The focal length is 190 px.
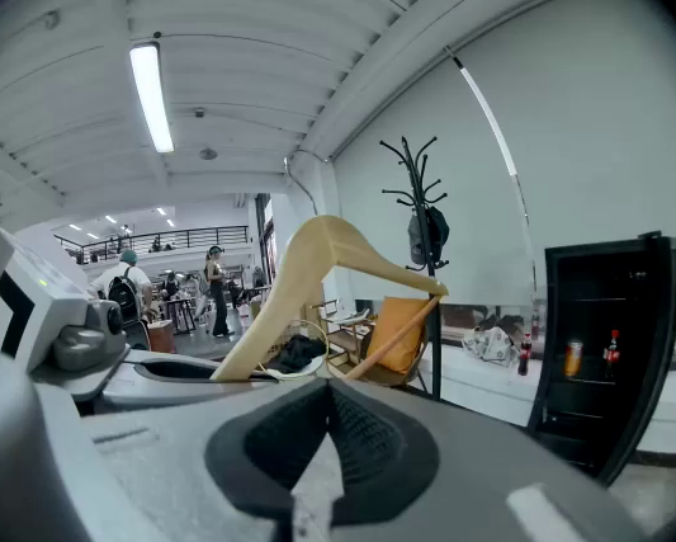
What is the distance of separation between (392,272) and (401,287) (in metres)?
1.570

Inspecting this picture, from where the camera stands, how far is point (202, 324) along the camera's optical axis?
155.13 inches

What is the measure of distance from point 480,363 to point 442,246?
0.825 meters

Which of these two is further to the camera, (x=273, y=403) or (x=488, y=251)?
(x=488, y=251)

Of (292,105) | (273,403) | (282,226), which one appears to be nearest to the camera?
(273,403)

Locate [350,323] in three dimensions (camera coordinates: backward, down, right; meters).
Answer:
(-1.440, 0.400, 0.100)

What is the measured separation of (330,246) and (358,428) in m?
0.126

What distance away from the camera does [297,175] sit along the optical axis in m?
2.868

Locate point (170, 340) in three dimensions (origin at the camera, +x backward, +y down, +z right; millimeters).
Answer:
(-2067, 965, -2375)

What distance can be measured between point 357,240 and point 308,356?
1.309 meters

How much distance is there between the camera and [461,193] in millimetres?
1126

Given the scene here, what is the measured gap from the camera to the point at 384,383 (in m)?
1.025

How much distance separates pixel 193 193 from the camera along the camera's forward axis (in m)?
2.430

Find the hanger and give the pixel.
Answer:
(317,258)

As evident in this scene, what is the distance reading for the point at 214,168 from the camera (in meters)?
2.469

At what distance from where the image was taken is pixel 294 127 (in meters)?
2.108

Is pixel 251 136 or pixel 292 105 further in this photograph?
pixel 251 136

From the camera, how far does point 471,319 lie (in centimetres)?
136.5
